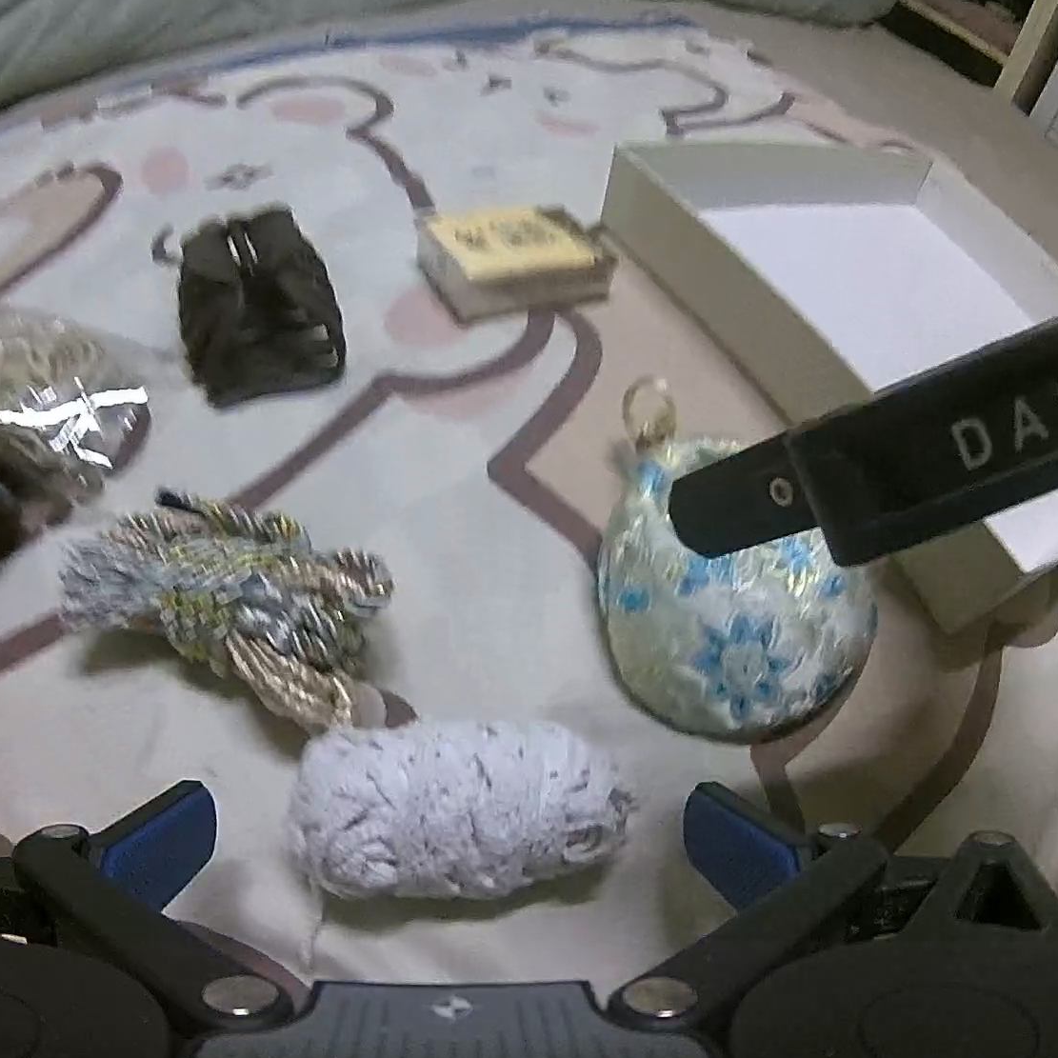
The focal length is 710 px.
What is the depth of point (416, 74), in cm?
39.6
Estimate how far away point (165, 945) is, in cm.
6.9
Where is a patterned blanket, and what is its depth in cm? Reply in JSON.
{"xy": [479, 385], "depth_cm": 26.0}
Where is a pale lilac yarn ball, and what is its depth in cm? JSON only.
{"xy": [456, 813], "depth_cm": 15.1}
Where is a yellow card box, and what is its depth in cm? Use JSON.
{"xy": [512, 256], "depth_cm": 26.7}
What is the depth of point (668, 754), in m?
0.200
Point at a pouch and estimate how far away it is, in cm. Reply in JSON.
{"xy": [732, 614], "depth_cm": 19.3}
